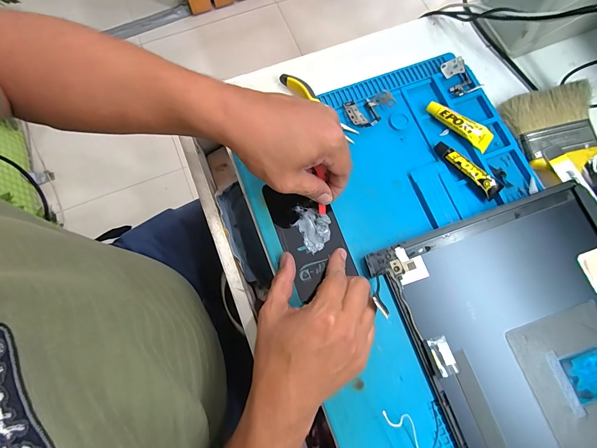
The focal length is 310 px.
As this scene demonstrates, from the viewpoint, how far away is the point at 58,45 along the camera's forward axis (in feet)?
0.817

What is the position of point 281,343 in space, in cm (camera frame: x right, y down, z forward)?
(-1.5, 10.1, 26.4)

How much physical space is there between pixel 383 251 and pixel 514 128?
22.8 cm

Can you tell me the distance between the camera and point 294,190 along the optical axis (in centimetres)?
29.2

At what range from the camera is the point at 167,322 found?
299 mm

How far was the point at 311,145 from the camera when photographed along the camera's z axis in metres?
0.263

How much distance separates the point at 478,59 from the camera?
42.5cm

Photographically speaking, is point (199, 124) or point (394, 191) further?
point (394, 191)

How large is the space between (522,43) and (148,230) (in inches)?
23.53

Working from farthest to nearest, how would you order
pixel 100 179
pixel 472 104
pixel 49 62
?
pixel 100 179, pixel 472 104, pixel 49 62

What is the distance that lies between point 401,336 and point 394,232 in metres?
0.111

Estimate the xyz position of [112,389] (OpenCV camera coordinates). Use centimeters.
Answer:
(-13.0, 11.6, 22.0)

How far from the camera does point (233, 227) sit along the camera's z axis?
0.413 metres

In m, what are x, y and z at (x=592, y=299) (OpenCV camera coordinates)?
(0.303, 0.078, 0.324)

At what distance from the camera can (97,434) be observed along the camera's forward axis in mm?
200

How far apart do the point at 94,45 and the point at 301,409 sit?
1.148 feet

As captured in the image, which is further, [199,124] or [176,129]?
[176,129]

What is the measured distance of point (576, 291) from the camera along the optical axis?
0.327 meters

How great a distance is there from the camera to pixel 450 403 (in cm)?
30.8

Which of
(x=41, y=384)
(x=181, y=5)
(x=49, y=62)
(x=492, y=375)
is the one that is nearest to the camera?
(x=41, y=384)

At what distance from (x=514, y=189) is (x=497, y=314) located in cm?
14.9

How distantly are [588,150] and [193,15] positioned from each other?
151.8 centimetres

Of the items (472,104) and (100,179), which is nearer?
(472,104)
